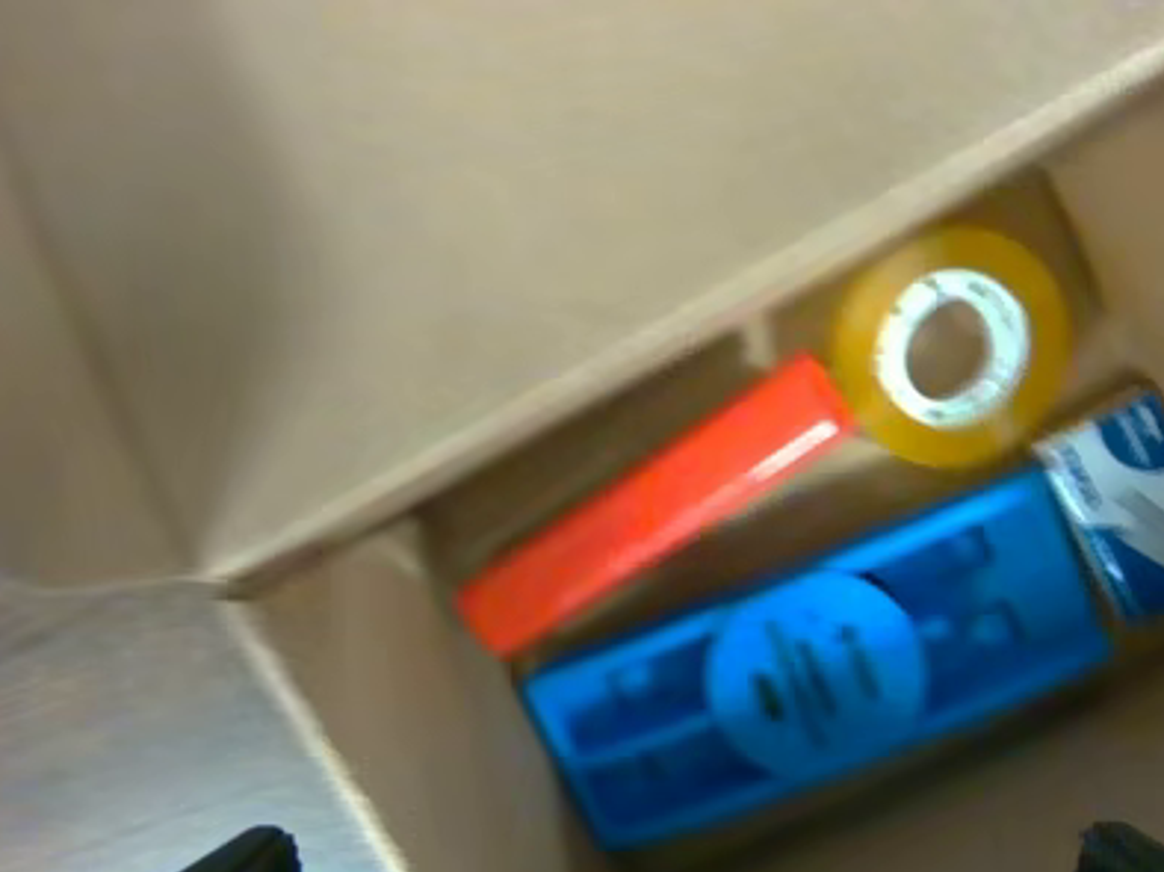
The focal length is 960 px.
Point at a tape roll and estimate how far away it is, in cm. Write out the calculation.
Location: (952, 388)
Edges: (847, 403), (1061, 296)
Apparent size = √((1061 - 847)² + (403 - 296)²) = 239 px
True size ≈ 5.6 cm
Depth = focal length · true size / apparent size = 960 · 5.6 / 239 = 22.5 cm
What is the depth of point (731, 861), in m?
0.269
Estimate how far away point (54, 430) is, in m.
0.263
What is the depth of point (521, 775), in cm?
23.3
